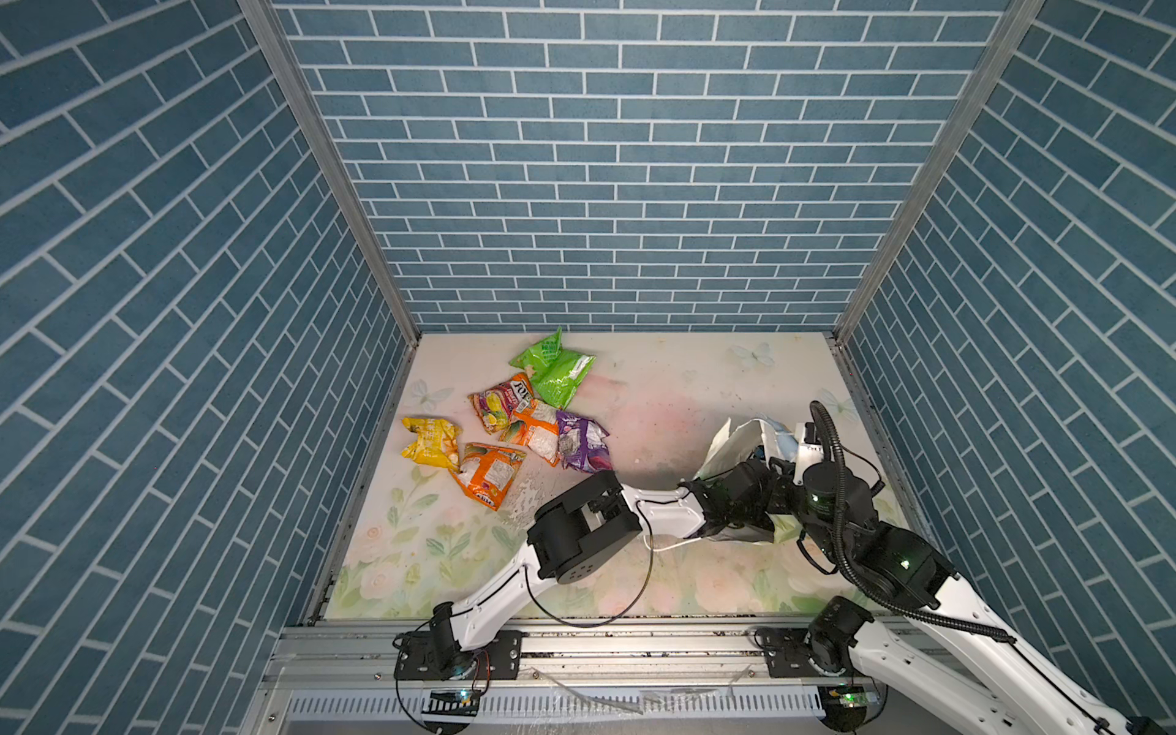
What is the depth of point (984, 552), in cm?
80.1
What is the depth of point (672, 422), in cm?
106.6
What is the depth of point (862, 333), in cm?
120.5
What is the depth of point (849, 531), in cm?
51.7
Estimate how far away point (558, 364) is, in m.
1.071
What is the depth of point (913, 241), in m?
1.005
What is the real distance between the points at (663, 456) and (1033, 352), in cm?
66.1
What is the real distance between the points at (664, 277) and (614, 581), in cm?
71.3
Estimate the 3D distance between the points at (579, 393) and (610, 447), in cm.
16.2
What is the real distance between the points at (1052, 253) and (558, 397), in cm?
90.7
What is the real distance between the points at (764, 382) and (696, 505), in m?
0.553
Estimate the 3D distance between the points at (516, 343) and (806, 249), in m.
0.779
